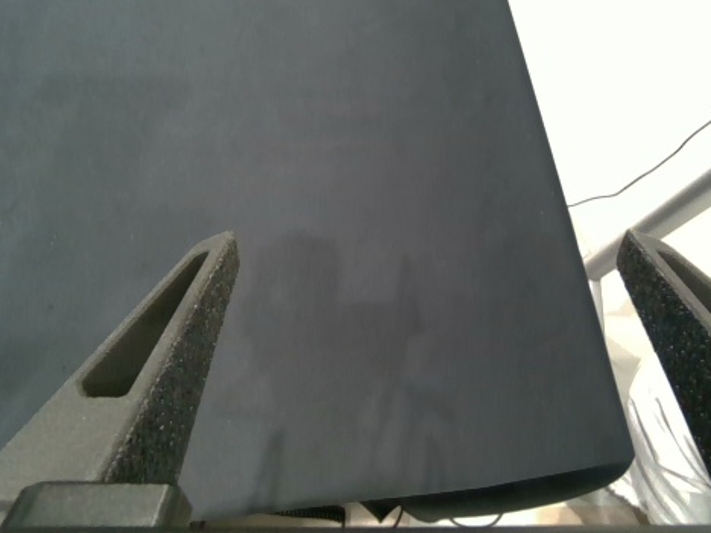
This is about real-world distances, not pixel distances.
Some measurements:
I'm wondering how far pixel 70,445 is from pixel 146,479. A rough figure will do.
about 13 mm
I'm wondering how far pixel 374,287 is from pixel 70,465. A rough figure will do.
about 307 mm
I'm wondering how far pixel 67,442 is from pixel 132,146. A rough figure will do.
about 371 mm
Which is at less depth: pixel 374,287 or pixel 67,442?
pixel 67,442
